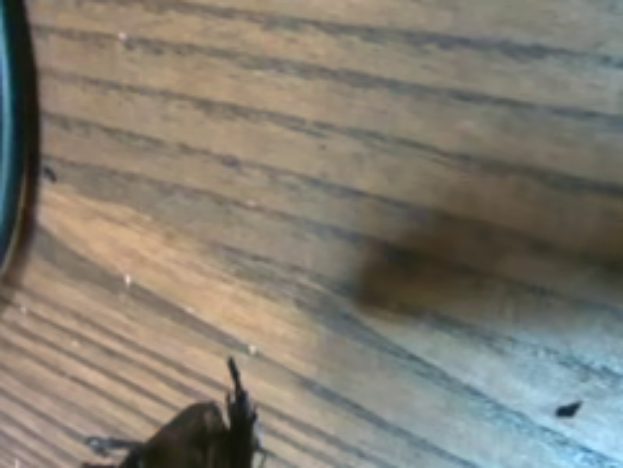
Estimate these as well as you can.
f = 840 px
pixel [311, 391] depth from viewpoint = 12.5 centimetres
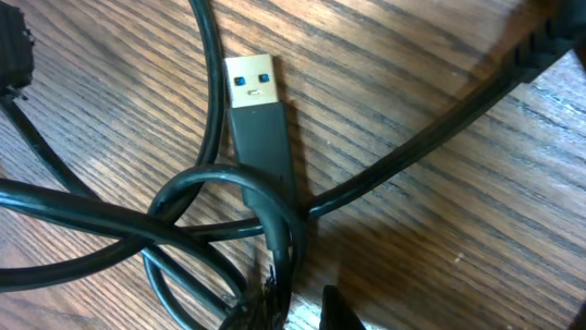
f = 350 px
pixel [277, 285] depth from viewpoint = 9.7 centimetres
